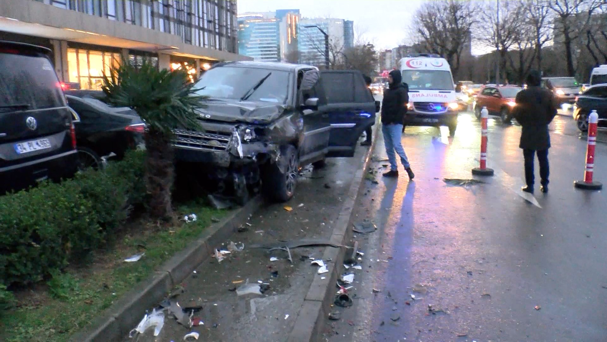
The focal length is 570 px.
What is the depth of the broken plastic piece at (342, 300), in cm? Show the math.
Edge pixels: (334, 301), (352, 301)
Physical size ≈ 15.6 cm
Apparent size = 352 - 334 = 18 px
Distance from the camera = focal length × physical size / apparent size = 570 × 15.6 / 18 = 494.0 cm
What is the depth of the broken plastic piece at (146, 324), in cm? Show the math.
Edge pixels: (156, 308), (130, 337)
Physical size ≈ 27.8 cm
Apparent size = √((156 - 130)² + (337 - 308)²) = 39 px
Distance from the camera = focal length × physical size / apparent size = 570 × 27.8 / 39 = 406.3 cm
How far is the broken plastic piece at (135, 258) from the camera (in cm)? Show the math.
Edge pixels: (123, 261), (144, 255)
Physical size ≈ 18.9 cm
Apparent size = √((144 - 123)² + (261 - 255)²) = 22 px
Distance from the camera = focal length × physical size / apparent size = 570 × 18.9 / 22 = 489.7 cm
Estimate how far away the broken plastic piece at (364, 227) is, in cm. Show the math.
Edge pixels: (352, 228), (377, 228)
Physical size ≈ 30.9 cm
Apparent size = 377 - 352 = 25 px
Distance from the camera = focal length × physical size / apparent size = 570 × 30.9 / 25 = 704.5 cm
